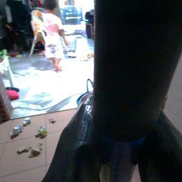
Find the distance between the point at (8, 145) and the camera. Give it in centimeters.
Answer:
I'd say 113.2 centimeters.
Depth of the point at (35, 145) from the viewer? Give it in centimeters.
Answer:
It's 111.6 centimeters away.
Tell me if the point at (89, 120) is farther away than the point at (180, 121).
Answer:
no
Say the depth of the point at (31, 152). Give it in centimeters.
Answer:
Roughly 107.0 centimeters from the viewpoint.
